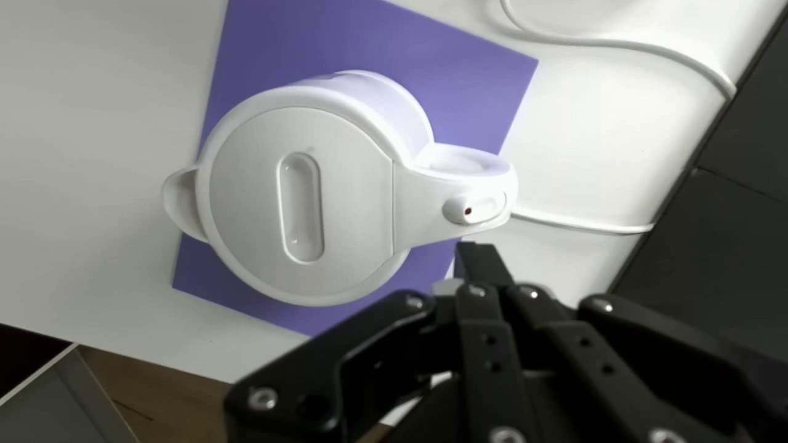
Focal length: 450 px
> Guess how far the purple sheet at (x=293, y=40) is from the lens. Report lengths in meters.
Around 0.384 m.
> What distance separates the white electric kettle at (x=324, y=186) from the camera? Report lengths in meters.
Somewhere near 0.235 m.
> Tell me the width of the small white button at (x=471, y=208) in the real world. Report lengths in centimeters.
Somewhere near 1.7 cm.
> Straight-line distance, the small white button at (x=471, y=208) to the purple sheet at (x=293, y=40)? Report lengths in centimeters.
They're about 24.2 cm apart.
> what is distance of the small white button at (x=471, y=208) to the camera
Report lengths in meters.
0.241 m, roughly.
